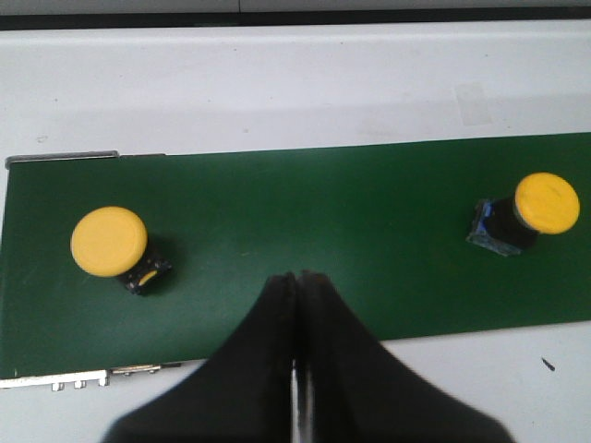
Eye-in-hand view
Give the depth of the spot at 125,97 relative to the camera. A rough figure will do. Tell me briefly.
It's 42 centimetres away.

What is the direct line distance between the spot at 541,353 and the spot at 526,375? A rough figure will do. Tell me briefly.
I'd say 2 centimetres.

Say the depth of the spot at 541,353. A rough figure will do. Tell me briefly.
The depth is 38 centimetres.

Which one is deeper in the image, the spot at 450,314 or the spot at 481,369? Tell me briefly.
The spot at 481,369, I'd say.

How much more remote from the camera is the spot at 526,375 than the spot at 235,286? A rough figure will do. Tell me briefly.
6 centimetres farther.

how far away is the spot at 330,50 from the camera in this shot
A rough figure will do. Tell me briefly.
It's roughly 46 centimetres from the lens.

